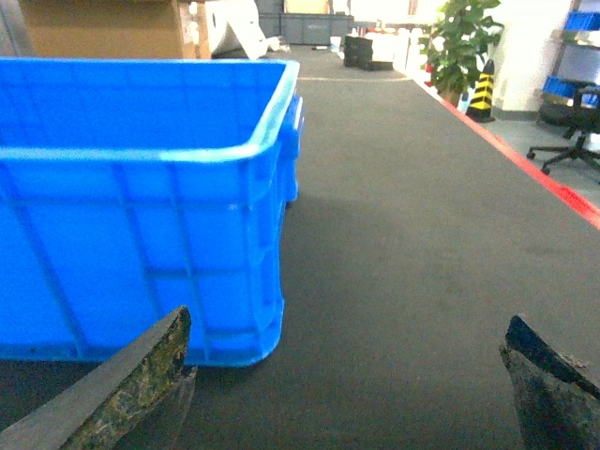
<question>Which is nearest the camera out of point (405, 345) and the box @ (142, 207)?</question>
<answer>box @ (142, 207)</answer>
<question>What's the range from the camera to point (337, 348), in mm? A rough figure will do. Leave out the unit.</question>
<answer>298</answer>
<question>Point (337, 348) is how far from the box @ (142, 207), in mm? A rough figure will do. Leave out the unit.</question>
<answer>181</answer>
<question>Point (164, 225) nearer to the lens than point (340, 326)?</question>
<answer>Yes</answer>
<question>How far off is point (337, 330) from whoever took this picture, in mm? A rough figure will do. Leave out the unit.</question>
<answer>314</answer>
